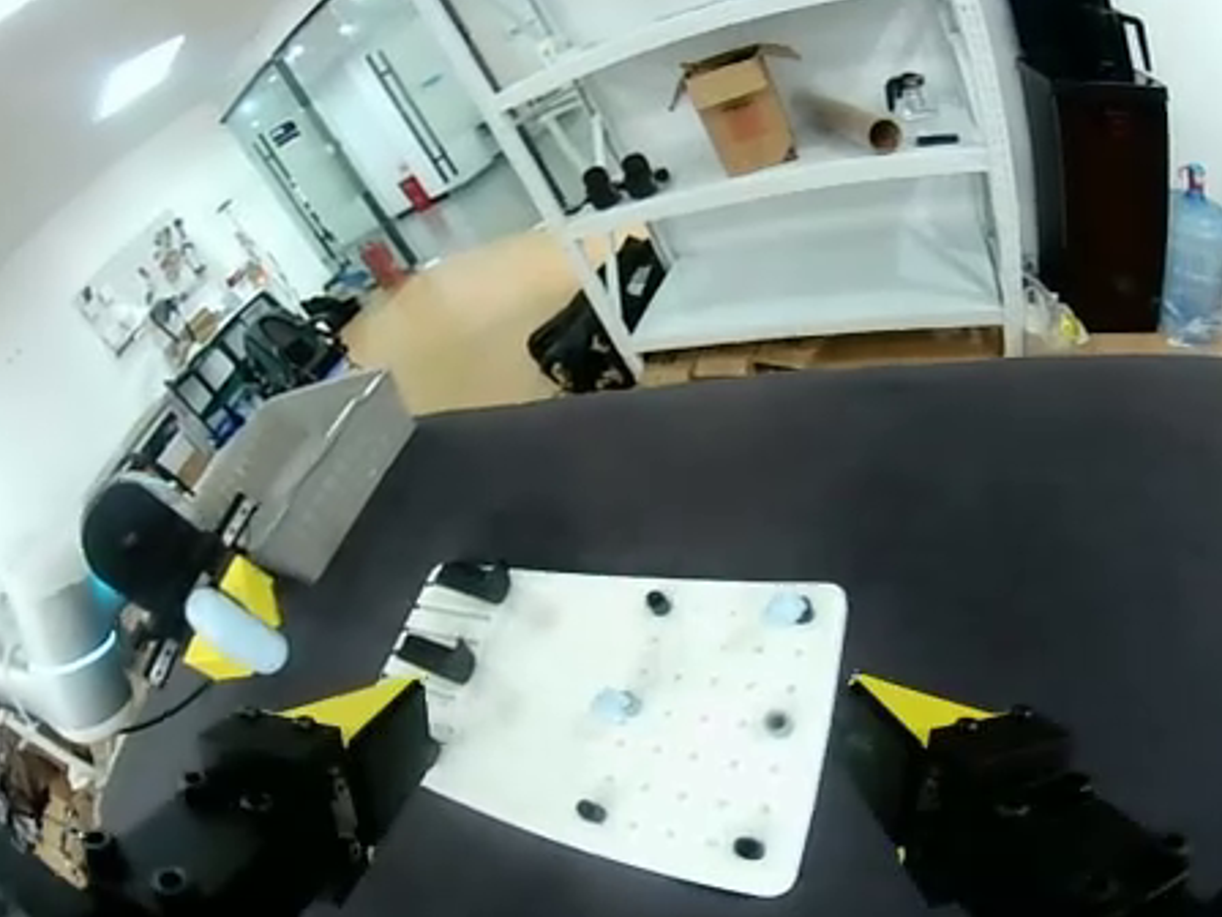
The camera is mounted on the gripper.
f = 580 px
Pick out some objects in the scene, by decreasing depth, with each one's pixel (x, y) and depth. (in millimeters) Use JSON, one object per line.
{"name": "black office chair", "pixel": [298, 353], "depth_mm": 2315}
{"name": "white metal shelf", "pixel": [855, 282], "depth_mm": 1477}
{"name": "white metal shelf", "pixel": [819, 165], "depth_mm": 1088}
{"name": "cardboard tube", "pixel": [871, 132], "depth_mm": 1036}
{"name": "cardboard box", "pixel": [735, 94], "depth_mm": 1024}
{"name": "black plastic clip", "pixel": [486, 582], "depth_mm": 354}
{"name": "black plastic clip", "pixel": [456, 661], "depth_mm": 313}
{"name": "white perforated board", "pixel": [666, 727], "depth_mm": 270}
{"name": "light blue knob", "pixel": [786, 609], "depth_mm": 266}
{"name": "light blue knob", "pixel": [615, 705], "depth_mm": 265}

